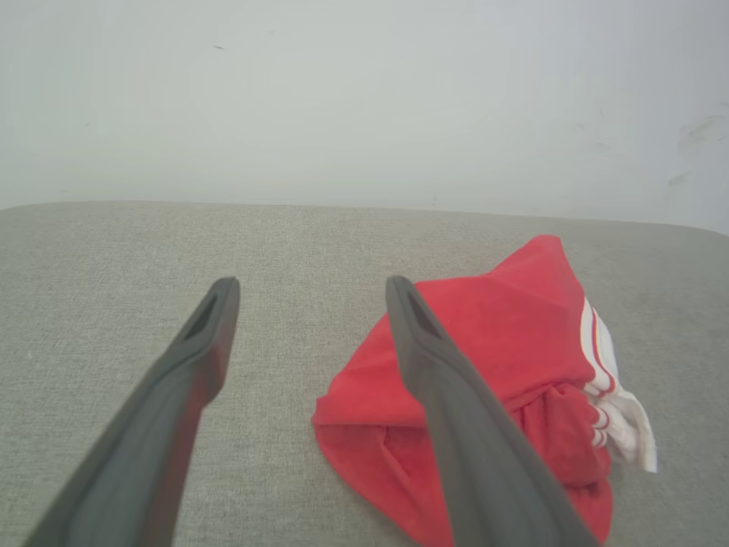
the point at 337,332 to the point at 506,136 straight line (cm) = 51
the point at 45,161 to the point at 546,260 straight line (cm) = 69
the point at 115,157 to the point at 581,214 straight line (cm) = 84
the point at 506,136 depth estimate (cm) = 63
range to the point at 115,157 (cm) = 53
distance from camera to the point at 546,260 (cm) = 28
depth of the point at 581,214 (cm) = 76
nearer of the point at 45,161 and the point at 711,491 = point at 711,491
